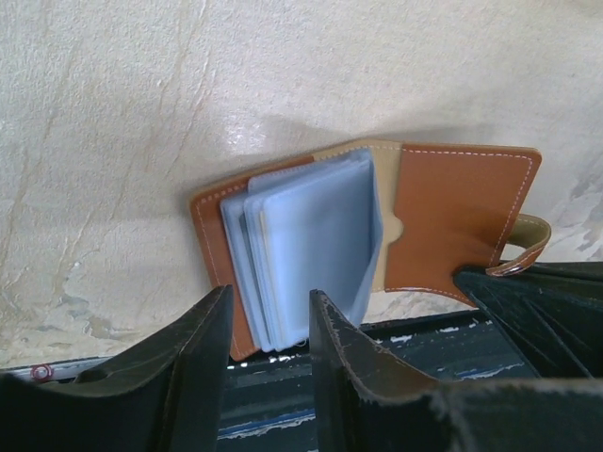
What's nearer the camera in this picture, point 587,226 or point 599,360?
Point 599,360.
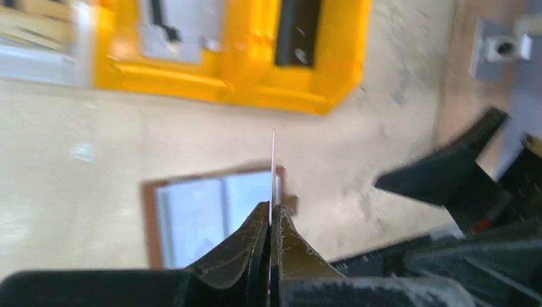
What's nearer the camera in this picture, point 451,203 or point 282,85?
Point 451,203.
